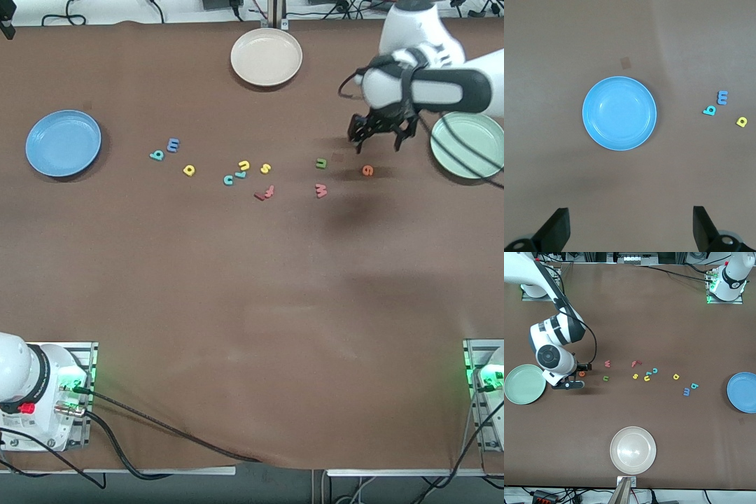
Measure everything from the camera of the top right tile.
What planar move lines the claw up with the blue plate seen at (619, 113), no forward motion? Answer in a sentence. The move is 6.1 cm to the left and 7.7 cm up.
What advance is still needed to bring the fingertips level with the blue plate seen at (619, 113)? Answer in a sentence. The blue plate seen at (619, 113) is 41.8 cm ahead.
